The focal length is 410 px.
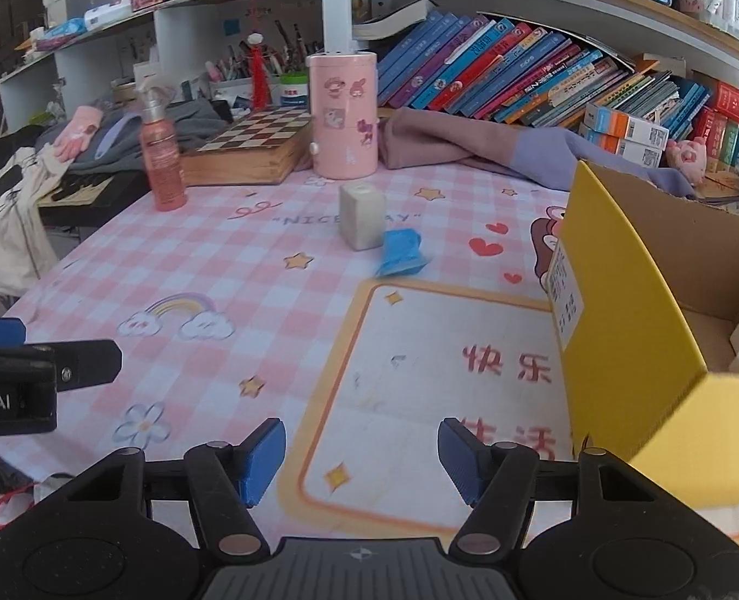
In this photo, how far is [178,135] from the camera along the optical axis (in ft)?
1.791

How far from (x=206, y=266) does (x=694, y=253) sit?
444 mm

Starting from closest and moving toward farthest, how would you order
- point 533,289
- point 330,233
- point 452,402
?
point 452,402 → point 533,289 → point 330,233

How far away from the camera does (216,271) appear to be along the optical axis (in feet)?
1.136

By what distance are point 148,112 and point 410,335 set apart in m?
0.379

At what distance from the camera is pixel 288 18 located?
0.765 metres

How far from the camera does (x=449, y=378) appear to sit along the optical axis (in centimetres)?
25.5

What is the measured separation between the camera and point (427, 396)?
24.3cm

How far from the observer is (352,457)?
21.0 centimetres

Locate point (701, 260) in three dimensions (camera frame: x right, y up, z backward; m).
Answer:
(0.300, 0.042, -0.276)

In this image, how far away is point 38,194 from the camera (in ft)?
1.686

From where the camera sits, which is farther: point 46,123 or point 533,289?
point 46,123

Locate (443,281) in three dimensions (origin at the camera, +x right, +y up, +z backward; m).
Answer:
(0.061, 0.016, -0.336)

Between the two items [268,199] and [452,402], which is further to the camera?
[268,199]

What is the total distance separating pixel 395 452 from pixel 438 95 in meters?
0.617

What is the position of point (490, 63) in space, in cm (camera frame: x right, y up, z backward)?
(20.3, 39.6, -57.6)

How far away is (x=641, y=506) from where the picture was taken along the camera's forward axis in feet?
0.183

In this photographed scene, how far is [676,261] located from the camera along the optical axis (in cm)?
28.5

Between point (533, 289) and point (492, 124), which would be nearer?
point (533, 289)

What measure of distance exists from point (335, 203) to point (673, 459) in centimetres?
40.1

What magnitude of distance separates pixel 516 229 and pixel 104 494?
16.70 inches

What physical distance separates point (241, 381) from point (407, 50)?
0.613 meters

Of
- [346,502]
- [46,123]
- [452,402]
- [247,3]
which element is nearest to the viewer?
[346,502]
